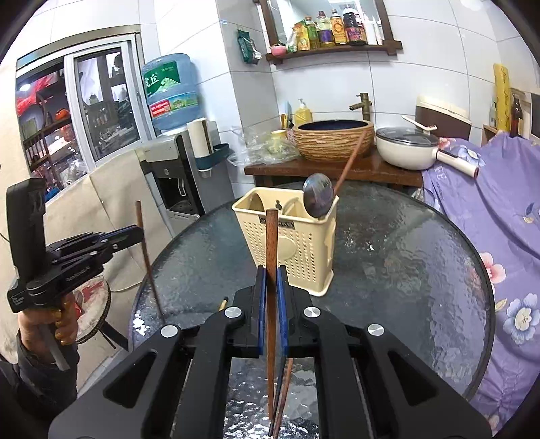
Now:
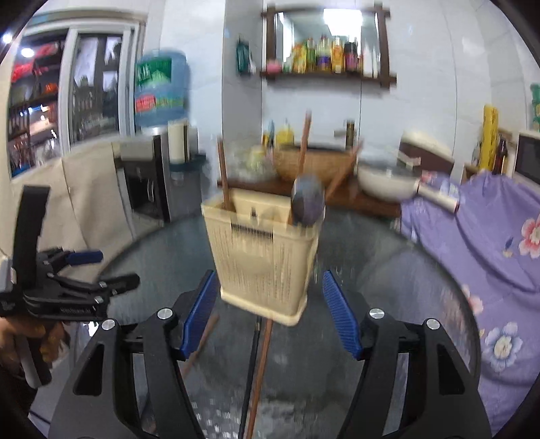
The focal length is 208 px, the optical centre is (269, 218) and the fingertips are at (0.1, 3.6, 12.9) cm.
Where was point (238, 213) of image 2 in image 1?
[265, 204]
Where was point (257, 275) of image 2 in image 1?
[286, 258]
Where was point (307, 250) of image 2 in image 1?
[325, 232]
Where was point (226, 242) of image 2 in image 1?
[257, 233]
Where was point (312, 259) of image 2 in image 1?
[332, 239]
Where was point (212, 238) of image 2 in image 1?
[244, 231]
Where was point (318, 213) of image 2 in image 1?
[329, 201]
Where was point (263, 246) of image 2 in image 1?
[287, 233]
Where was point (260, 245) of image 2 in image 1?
[285, 232]
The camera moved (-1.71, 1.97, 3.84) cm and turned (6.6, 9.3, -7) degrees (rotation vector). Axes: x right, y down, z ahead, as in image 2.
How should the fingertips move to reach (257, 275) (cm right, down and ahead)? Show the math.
In image 1: (286, 258)
Lens distortion: small
Corrected for the turn = (286, 258) rotated by (-6.6, -9.3, 7) degrees = (246, 283)
Shift in x = 246 - 257 = -11 px
Pixels from centre = 246 - 269 = -23 px
Depth = (focal length * move right - pixels from centre * move ahead) / shift = (208 * (-1.71) - (-23) * 3.84) / (-11) = (-355.68 - (-88.32)) / (-11) = -267.36 / (-11) = 24.3 cm
Right of the camera: about -1.5 cm
Down from the camera: about 6.9 cm
Offset = (right, down, depth) - fingertips = (-1.5, 6.9, 24.3) - (0.1, 3.6, 12.9) = (-1.6, 3.3, 11.4) cm
Would closing now pinch that exact spot? no
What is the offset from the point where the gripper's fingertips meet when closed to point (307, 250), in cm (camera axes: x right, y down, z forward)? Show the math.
In image 1: (325, 232)
Lens distortion: small
Corrected for the turn = (325, 232) rotated by (-6.6, -9.3, 7) degrees = (287, 260)
Shift in x = 287 - 307 = -20 px
Pixels from centre = 287 - 269 = 18 px
Depth = (focal length * move right - pixels from centre * move ahead) / shift = (208 * (-1.71) - 18 * 3.84) / (-20) = (-355.68 - 69.12) / (-20) = -424.8 / (-20) = 21.2 cm
Right of the camera: about 4.0 cm
Down from the camera: about 3.4 cm
Offset = (right, down, depth) - fingertips = (4.0, 3.4, 21.2) - (0.1, 3.6, 12.9) = (3.9, -0.2, 8.3) cm
Would closing now pinch that exact spot? no
